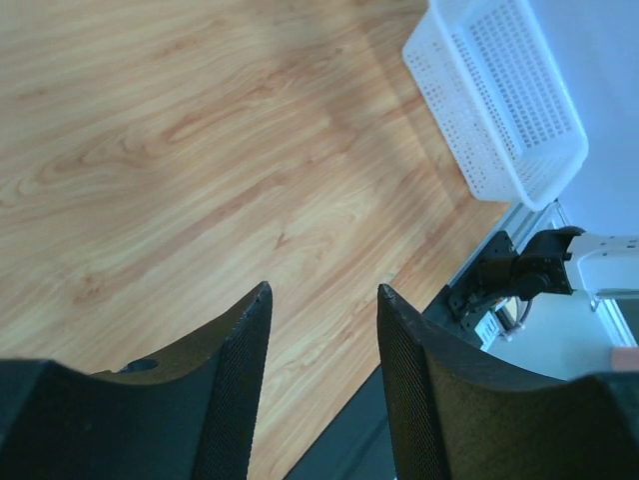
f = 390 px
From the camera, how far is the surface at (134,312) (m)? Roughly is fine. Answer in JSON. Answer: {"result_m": 0.36}
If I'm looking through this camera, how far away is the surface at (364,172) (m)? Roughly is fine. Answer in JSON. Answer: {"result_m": 0.54}
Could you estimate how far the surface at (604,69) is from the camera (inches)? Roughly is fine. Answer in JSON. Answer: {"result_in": 25}
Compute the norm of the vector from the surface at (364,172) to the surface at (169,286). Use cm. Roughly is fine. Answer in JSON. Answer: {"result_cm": 29}
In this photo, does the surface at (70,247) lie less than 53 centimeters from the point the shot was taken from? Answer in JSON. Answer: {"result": true}
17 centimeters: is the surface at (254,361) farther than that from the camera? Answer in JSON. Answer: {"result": false}
